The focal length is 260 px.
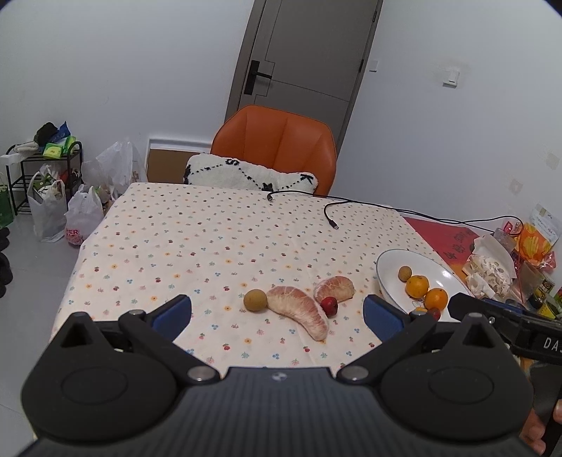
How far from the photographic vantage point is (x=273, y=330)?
0.949 feet

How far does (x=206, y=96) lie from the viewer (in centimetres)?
147.7

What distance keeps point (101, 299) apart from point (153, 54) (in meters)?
1.64

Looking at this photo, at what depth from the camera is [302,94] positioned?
1.62 m

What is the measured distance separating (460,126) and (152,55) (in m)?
1.77

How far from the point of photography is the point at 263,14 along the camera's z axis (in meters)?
1.22

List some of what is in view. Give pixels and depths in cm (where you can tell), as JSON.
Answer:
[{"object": "shelf", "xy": [52, 157]}, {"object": "brown longan", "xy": [256, 300], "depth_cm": 30.0}, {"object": "white cushion", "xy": [249, 173], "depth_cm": 91.0}, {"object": "white plate", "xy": [390, 277], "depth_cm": 41.3}, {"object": "small red fruit", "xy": [330, 306], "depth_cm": 31.8}, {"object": "orange chair", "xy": [277, 140], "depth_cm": 99.5}]

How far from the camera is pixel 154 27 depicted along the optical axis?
1.10 meters

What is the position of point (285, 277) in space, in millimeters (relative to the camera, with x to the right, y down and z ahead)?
(8, 62, 374)

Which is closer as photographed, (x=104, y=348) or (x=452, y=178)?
(x=104, y=348)

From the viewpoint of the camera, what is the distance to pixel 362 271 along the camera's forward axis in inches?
17.01

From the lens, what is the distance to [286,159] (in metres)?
1.01

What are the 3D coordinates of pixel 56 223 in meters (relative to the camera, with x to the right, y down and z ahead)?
(-1.361, -0.068, 1.162)

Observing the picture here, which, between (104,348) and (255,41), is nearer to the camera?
(104,348)

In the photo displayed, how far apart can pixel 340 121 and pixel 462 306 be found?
1901mm

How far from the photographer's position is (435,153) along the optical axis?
1.08 m

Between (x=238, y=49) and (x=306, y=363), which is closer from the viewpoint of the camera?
(x=306, y=363)

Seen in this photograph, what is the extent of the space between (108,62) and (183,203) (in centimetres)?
151.5
